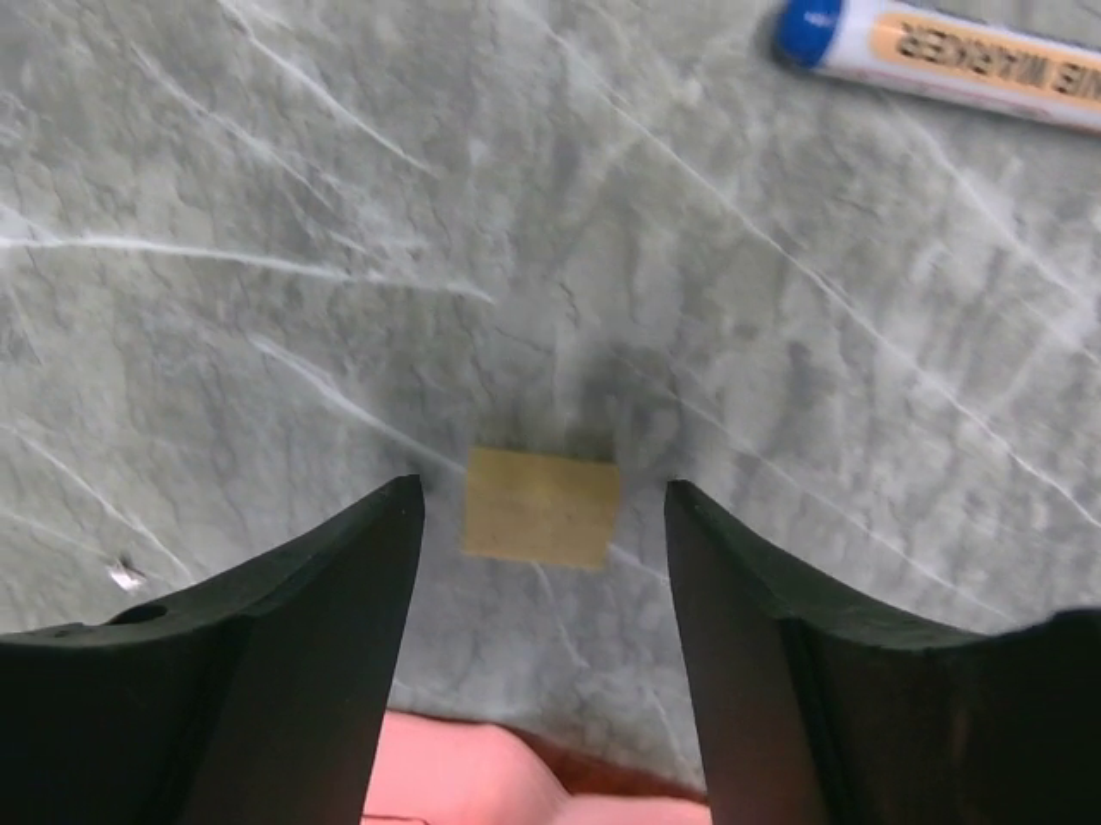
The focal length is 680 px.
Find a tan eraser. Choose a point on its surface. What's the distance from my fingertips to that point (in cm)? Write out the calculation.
Where the fingertips would meet: at (539, 493), depth ≈ 14.9 cm
Tan eraser: at (537, 507), depth ≈ 14.5 cm
Forward = object depth - fingertip depth = 14.5 - 14.9 = -0.4 cm
Right of the fingertips ≈ 0.0 cm
Down from the fingertips ≈ 0.3 cm
Distance = sqrt(forward^2 + right^2 + down^2) = sqrt((-0.4)^2 + 0.0^2 + 0.3^2) = 0.5 cm
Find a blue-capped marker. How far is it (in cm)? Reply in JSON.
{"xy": [891, 43], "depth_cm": 9.8}
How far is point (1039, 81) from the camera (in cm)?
10.2
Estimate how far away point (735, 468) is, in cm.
15.1
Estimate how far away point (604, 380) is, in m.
0.14
